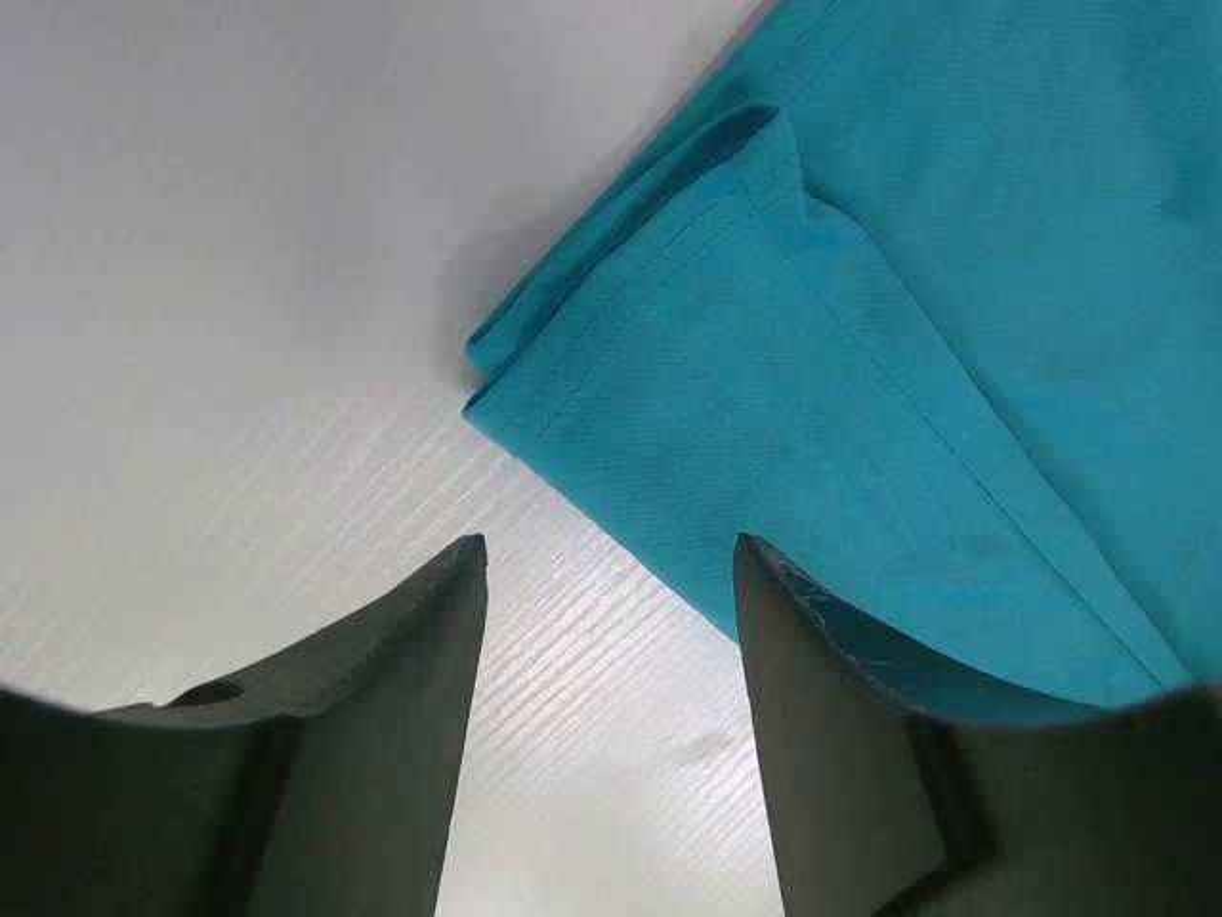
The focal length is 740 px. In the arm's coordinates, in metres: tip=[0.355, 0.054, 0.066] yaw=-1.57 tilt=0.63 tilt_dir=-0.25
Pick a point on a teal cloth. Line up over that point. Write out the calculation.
Teal cloth: pixel (884, 323)
Spot straight below the gripper: (574, 473)
Offset right in the image ≈ 0.087 m
Offset up in the image ≈ 0.038 m
Image right, in the arm's axes = (cos(yaw), sin(yaw)) = (cos(-1.57), sin(-1.57)) = (0.001, -1.000)
Image up, in the arm's axes = (-sin(yaw), cos(yaw)) = (1.000, 0.001)
Move = offset right * image right + offset up * image up = 0.087 * (0.001, -1.000) + 0.038 * (1.000, 0.001) = (0.038, -0.087) m
Target = tip + move = (0.355, 0.054) + (0.038, -0.087) = (0.393, -0.033) m
Length of the move = sqrt(0.038^2 + (-0.087)^2) = 0.095 m
Lined up before the move (within 0.02 m)? 0.095 >= 0.02, so no
